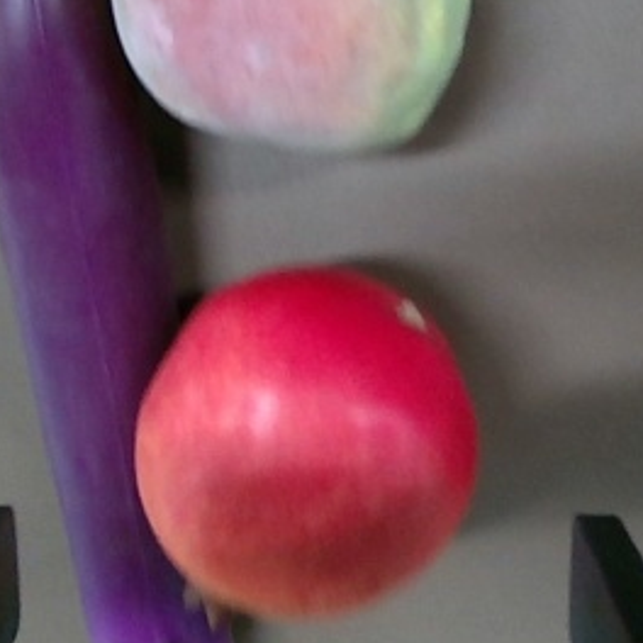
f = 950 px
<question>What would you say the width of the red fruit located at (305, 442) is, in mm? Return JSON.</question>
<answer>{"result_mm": 71}</answer>
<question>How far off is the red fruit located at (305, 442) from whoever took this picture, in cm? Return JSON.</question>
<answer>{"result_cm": 18.1}</answer>
